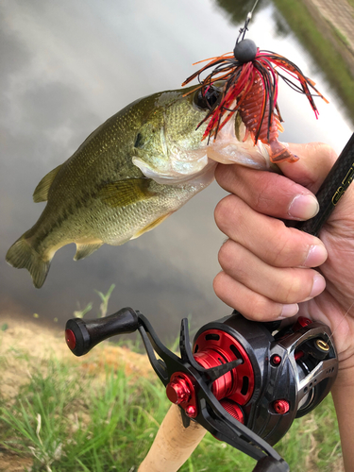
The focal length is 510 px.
1. Work out how far the reel handle knob at pixel [98, 329] is from the camera's viewpoint. I need it in cm.
approximately 27.9 cm
